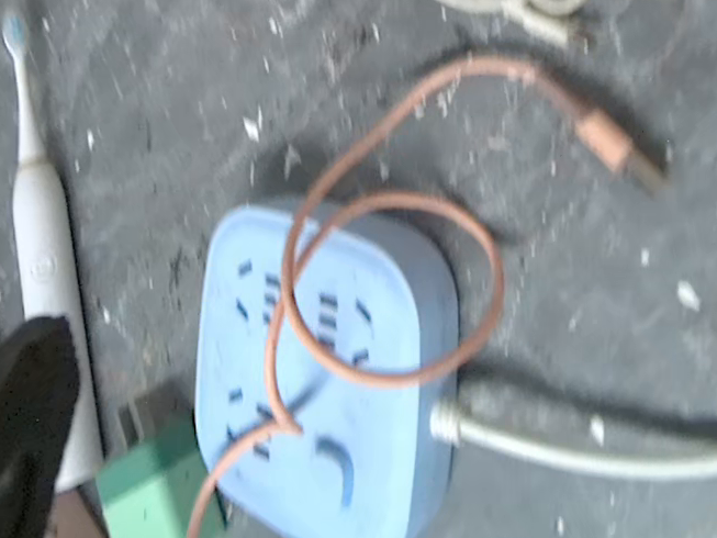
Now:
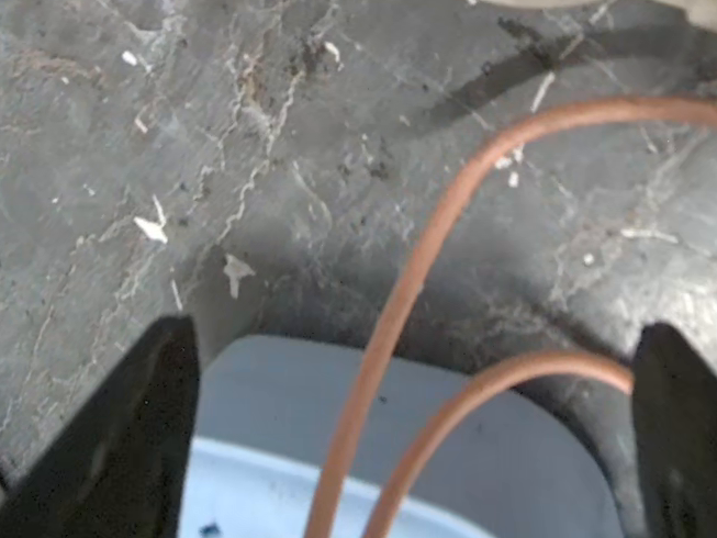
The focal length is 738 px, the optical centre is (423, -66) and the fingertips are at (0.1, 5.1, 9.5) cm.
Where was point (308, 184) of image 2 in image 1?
[345, 107]
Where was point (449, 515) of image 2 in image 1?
[370, 245]
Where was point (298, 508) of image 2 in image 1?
[282, 240]
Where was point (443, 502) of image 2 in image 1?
[370, 242]
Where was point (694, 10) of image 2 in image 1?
[525, 21]
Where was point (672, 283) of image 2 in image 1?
[507, 176]
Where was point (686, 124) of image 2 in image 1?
[522, 85]
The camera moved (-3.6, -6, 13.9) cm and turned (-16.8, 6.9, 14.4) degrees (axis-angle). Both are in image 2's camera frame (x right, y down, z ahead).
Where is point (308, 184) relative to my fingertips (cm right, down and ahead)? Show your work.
Match in image 1: (345, 107)
Lens distortion: small
Corrected for the turn = (345, 107) rotated by (16.8, -6.9, -14.4) degrees = (276, -85)
Disparity in y = -85 - 184 = -269 px
Pixels from centre = -85 - (-66) = -19 px
Depth = (focal length * move down - pixels from centre * move ahead) / disparity = (738 * (-6) - (-19) * 13.9) / (-269) = (-4428 - (-264.1)) / (-269) = -4163.9 / (-269) = 15.5 cm
Right of the camera ≈ -2.4 cm
Down from the camera ≈ 4.9 cm
From the fingertips = (right, down, depth) - fingertips = (-2.4, 4.9, 15.5) - (0.1, 5.1, 9.5) = (-2.5, -0.2, 6.0) cm
Would closing now pinch that exact spot? no
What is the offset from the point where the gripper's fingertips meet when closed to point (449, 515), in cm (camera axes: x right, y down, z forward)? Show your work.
Match in image 1: (370, 245)
Lens distortion: small
Corrected for the turn = (370, 245) rotated by (16.8, -6.9, -14.4) degrees = (336, 30)
Disparity in y = 30 - 515 = -485 px
Pixels from centre = 30 - (-66) = 96 px
Depth = (focal length * move down - pixels from centre * move ahead) / disparity = (738 * (-6) - 96 * 13.9) / (-485) = (-4428 - 1334.4) / (-485) = -5762.4 / (-485) = 11.9 cm
Right of the camera ≈ 0.4 cm
Down from the camera ≈ 8.7 cm
From the fingertips = (right, down, depth) - fingertips = (0.4, 8.7, 11.9) - (0.1, 5.1, 9.5) = (0.3, 3.6, 2.4) cm
Would closing now pinch that exact spot? no
